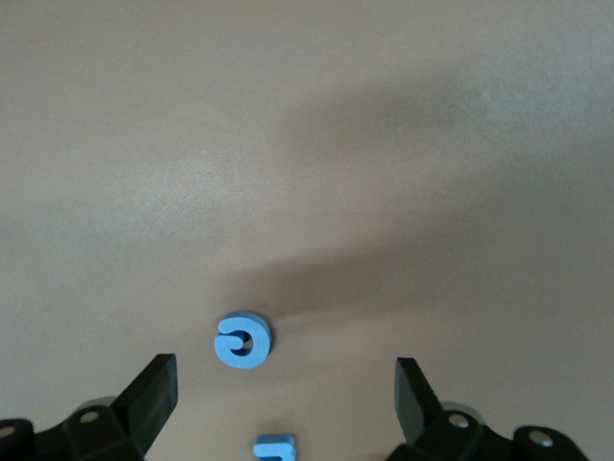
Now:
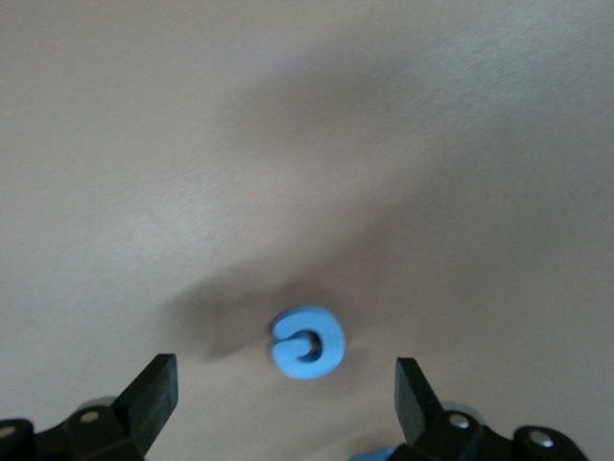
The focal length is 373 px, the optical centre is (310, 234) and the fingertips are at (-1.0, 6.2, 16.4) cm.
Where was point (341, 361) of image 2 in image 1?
[263, 361]
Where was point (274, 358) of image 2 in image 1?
[214, 347]
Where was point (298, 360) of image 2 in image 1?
[232, 352]
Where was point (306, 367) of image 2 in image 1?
[238, 358]
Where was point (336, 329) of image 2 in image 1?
[264, 337]
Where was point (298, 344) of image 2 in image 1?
[234, 340]
